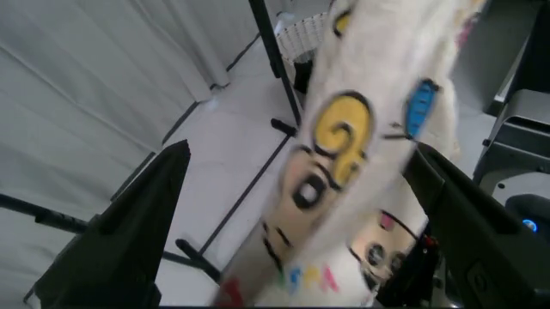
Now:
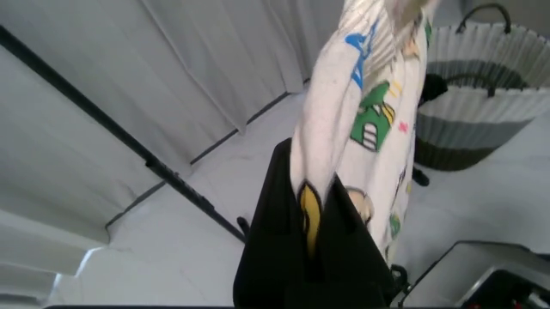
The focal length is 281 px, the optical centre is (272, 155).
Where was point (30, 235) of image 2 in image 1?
out of view
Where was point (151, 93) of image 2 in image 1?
[40, 137]
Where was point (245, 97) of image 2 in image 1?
[153, 117]
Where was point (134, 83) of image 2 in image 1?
[13, 131]
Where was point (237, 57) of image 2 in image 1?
[132, 78]
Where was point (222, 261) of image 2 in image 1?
[170, 290]
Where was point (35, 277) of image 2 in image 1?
out of view
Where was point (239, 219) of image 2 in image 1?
[177, 242]
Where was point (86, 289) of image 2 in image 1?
out of view
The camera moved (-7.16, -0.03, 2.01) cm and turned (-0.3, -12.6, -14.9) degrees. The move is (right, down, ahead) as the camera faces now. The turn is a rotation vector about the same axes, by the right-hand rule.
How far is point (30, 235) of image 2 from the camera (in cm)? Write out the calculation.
Same point in image 1: out of view, so can't triangulate
Estimated depth ≈ 119.6 cm
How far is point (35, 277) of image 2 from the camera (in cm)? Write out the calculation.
Same point in image 1: out of view, so can't triangulate
Estimated depth ≈ 131.3 cm
